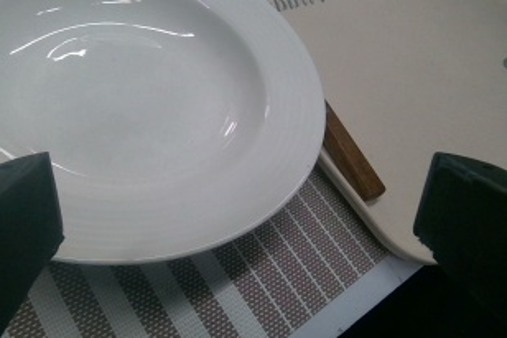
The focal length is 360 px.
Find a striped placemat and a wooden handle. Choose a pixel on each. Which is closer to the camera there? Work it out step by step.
Striped placemat: pixel (196, 322), depth ≈ 15.4 cm
Wooden handle: pixel (351, 162), depth ≈ 20.4 cm
Comparison: 15.4 < 20.4
Answer: striped placemat
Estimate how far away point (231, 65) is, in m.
0.21
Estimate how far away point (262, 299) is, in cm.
16.6
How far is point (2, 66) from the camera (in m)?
0.18
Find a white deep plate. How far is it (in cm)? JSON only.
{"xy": [106, 116], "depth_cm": 18.7}
